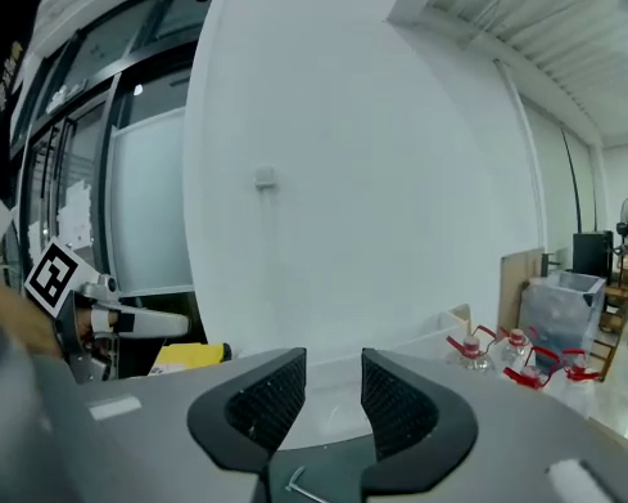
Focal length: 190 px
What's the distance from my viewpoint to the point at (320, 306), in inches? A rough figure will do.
Roughly 33 inches from the viewpoint.
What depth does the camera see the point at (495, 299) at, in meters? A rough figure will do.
Depth: 0.93 meters.
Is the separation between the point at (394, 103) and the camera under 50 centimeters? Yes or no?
No
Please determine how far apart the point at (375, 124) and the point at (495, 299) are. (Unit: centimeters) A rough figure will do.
Around 127 centimeters.
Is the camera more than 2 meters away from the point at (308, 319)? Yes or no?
No
